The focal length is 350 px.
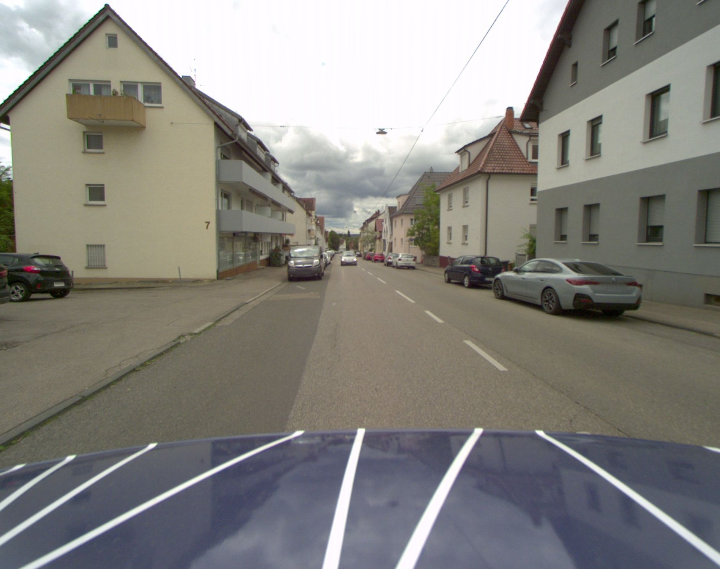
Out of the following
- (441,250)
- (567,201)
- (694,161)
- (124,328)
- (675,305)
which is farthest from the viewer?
(441,250)

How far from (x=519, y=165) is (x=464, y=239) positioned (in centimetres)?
665

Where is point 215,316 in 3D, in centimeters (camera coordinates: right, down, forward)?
(-375, 80, 914)

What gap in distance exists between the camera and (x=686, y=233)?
9.51 metres

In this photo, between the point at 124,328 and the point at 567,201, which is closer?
the point at 124,328

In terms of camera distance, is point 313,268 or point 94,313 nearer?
point 94,313

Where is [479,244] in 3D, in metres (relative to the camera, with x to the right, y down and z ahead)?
(8.34, -2.85, 24.02)

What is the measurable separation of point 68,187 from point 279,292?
1325 cm

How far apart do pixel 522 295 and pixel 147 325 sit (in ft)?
32.1

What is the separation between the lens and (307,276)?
60.9 ft

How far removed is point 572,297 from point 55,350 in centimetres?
1026

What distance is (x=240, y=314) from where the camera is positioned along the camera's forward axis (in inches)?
383

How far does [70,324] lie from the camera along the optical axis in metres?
7.95

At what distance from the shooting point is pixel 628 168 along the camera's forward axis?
11.2 m

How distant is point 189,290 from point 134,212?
249 inches

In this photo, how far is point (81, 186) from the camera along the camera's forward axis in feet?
58.3

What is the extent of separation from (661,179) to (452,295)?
23.9ft

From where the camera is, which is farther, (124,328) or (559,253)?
(559,253)

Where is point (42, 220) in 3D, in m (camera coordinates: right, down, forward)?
(-16.42, -3.35, 17.86)

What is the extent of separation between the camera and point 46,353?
5.79 meters

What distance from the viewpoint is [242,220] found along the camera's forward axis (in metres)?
18.7

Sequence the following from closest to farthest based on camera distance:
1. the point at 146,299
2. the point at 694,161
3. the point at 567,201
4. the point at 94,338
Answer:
the point at 94,338
the point at 694,161
the point at 146,299
the point at 567,201

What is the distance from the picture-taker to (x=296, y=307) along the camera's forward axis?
10773 millimetres
